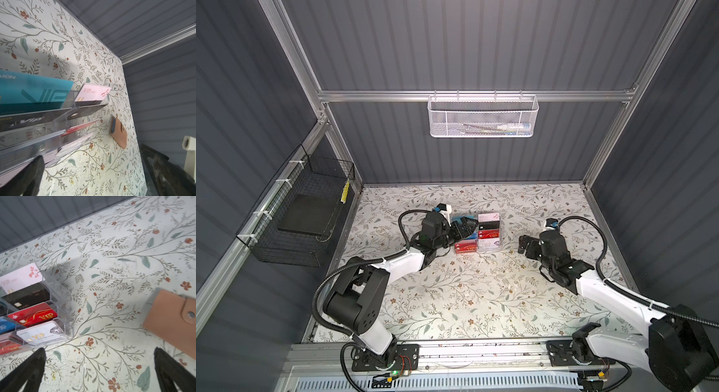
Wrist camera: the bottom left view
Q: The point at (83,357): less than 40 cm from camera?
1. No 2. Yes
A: 2
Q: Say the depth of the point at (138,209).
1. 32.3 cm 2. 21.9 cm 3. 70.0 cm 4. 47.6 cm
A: 1
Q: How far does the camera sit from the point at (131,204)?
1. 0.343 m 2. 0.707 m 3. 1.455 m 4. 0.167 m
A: 1
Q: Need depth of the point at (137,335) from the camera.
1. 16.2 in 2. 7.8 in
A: 2
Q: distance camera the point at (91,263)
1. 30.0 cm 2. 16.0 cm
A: 1
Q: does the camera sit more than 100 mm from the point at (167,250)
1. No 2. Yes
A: 2
